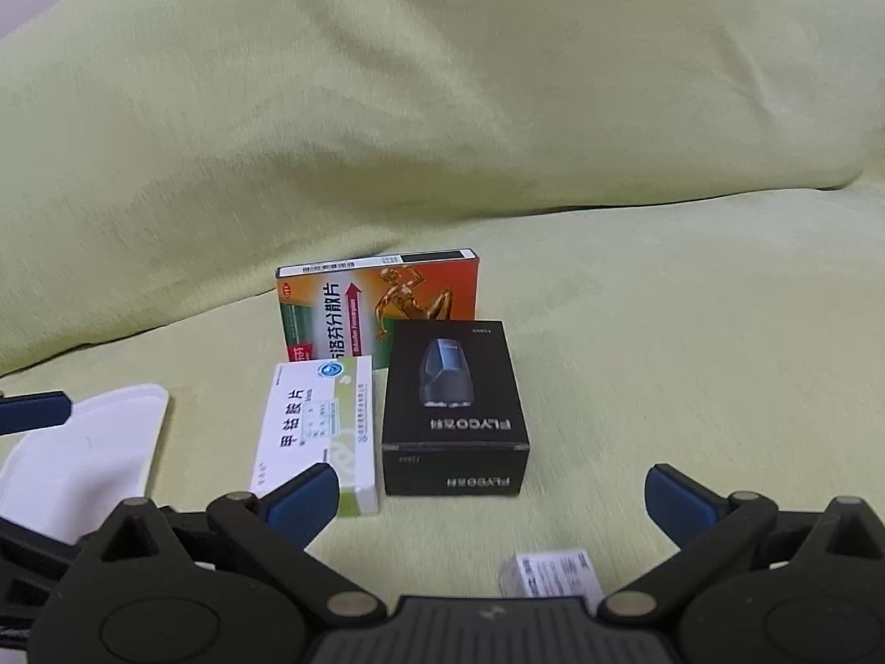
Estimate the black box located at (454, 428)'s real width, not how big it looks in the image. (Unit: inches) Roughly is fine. 3 inches
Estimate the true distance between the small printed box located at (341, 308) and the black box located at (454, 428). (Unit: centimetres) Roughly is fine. 13 centimetres
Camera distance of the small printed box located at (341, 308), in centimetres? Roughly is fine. 32 centimetres
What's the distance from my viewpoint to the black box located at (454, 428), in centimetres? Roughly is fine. 25 centimetres
